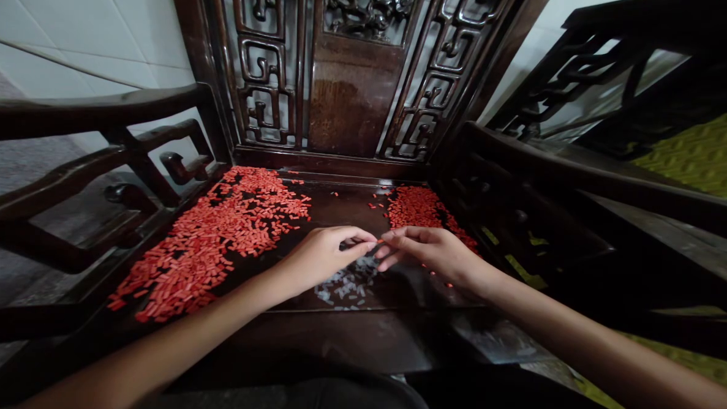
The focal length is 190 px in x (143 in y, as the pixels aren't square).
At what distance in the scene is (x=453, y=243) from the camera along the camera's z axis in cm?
24.2

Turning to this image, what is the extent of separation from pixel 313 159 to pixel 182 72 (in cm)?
36.7

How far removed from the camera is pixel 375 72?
1.190 ft

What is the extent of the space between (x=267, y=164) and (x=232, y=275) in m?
0.36

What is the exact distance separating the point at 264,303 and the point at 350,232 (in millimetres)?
134

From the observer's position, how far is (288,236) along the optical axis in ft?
1.10

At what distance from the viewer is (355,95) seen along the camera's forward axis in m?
0.38

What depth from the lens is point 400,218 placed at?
1.445ft

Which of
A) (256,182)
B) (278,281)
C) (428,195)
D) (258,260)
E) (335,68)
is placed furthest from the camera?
(428,195)

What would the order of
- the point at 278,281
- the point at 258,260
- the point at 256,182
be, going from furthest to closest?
the point at 256,182, the point at 258,260, the point at 278,281

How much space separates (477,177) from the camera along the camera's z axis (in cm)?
43.4

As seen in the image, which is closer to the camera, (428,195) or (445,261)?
(445,261)

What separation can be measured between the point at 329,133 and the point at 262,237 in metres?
0.34

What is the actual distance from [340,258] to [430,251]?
10.8 centimetres

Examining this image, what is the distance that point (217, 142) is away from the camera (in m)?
0.40

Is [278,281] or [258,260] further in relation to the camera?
[258,260]

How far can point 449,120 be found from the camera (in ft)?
1.52

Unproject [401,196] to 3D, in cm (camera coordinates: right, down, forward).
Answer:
(9.9, -2.9, 51.5)

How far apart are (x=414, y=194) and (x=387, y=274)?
29.7 centimetres

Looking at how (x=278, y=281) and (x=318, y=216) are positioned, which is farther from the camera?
(x=318, y=216)

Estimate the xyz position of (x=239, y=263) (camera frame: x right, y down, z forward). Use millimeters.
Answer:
(-191, 119, 281)

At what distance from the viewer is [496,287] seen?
7.93 inches

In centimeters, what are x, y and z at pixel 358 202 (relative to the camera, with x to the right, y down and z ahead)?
(-1.4, -0.5, 46.0)
